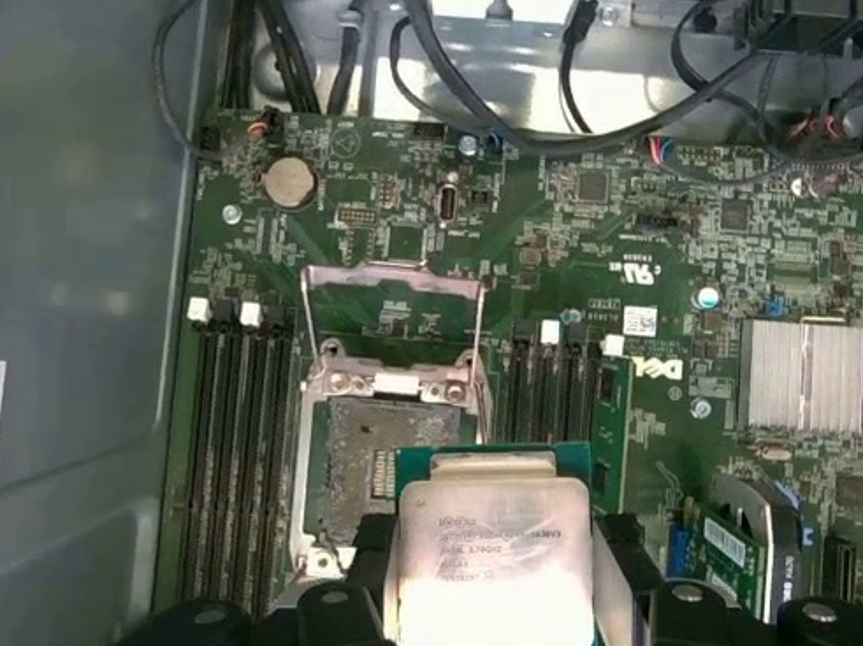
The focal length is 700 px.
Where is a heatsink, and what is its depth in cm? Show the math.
Location: (802, 367)
Opposite edges: (800, 431), (806, 322)
Size in pixels = √((806 - 800)² + (431 - 322)²) = 109 px
True size ≈ 4.2 cm
Distance from the camera = focal length · true size / size in pixels = 700 · 4.2 / 109 = 27.0 cm
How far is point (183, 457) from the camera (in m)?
0.278
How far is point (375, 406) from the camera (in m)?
0.274
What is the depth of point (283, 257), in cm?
28.4
